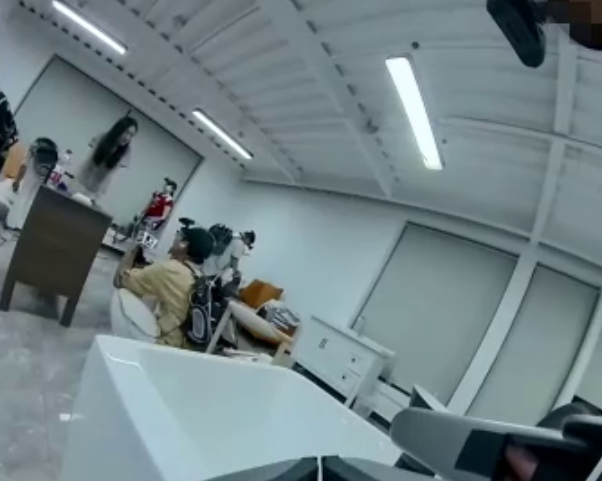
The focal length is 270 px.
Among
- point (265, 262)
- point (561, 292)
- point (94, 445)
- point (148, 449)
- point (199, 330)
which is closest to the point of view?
point (148, 449)

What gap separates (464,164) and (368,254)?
1.715m

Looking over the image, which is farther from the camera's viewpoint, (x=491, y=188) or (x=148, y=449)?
(x=491, y=188)

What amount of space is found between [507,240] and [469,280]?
691 mm

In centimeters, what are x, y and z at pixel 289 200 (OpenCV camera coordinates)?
(-21.9, -74.7, 526.3)

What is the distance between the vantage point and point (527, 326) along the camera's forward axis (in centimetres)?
234.3

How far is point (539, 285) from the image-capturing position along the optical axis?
246.7 centimetres

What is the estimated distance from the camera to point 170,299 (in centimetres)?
128.7

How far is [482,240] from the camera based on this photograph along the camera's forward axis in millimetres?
3066

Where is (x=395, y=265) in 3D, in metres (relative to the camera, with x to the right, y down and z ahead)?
(1.290, 0.308, 3.614)

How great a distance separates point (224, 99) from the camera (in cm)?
397.6

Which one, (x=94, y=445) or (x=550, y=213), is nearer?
(x=94, y=445)

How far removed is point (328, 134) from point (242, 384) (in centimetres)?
355.0

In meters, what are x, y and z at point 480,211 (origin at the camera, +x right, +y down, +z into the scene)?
(2.161, -0.460, 3.046)

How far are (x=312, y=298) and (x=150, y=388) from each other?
369.3 centimetres

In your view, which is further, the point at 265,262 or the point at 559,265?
the point at 265,262

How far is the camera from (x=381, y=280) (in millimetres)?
3620

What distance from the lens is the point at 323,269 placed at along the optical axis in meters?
4.132

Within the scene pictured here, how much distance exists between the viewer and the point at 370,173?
404.0 cm

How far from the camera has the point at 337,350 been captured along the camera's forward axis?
2.829 metres

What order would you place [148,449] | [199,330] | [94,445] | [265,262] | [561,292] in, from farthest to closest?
[265,262], [561,292], [199,330], [94,445], [148,449]

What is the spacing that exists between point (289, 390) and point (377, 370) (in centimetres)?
220.6

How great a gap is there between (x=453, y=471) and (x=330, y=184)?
4711 millimetres
